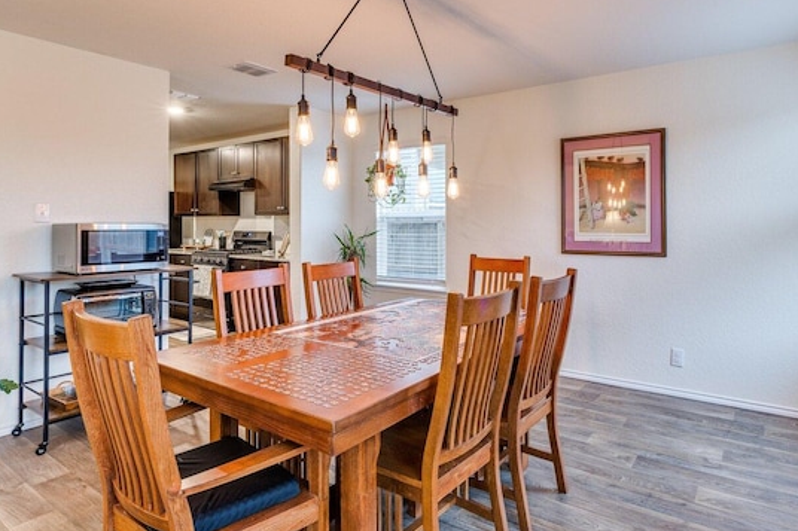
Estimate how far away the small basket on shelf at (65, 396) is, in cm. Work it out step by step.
Edges: (63, 381), (63, 411)
True size ~ 18.5 cm
Apparent size = 411 - 381 = 30 px
Focal length ~ 480 px
Distance = focal length * true size / apparent size = 480 * 18.5 / 30 = 296.0 cm
